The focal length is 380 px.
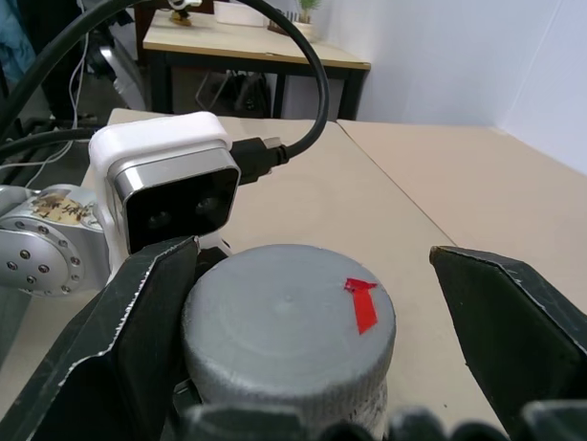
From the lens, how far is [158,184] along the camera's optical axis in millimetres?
115

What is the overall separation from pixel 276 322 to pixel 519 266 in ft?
0.164

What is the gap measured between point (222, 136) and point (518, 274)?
100 millimetres

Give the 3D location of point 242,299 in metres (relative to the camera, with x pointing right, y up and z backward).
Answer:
(-0.011, -0.018, -0.085)

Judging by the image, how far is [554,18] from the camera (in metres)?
0.703

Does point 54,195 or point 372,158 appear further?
point 372,158

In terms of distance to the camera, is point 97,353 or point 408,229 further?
point 408,229

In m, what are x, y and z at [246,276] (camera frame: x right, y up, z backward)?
(-0.011, -0.013, -0.087)

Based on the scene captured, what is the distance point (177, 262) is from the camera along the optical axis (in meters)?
0.082

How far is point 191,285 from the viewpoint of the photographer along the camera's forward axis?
0.095 meters

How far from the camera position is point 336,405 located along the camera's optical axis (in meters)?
0.069

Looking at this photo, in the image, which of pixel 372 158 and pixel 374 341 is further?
pixel 372 158

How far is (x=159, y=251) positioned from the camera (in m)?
0.079

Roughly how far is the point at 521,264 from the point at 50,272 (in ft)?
0.719

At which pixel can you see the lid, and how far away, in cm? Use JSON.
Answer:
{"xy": [284, 319], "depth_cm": 8.0}

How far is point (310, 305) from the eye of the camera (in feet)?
0.273

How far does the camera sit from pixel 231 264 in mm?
92

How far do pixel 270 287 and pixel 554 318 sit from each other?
0.055 meters
